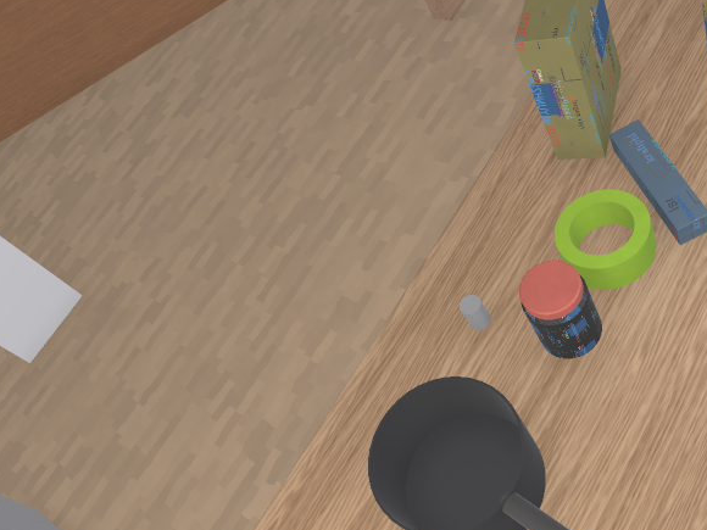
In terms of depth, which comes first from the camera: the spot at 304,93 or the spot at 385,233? spot at 385,233
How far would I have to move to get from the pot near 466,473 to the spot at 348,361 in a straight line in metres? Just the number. 1.21
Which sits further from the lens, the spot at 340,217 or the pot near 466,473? spot at 340,217
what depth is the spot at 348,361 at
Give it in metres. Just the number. 2.11
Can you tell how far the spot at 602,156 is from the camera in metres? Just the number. 1.06
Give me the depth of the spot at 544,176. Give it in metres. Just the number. 1.09
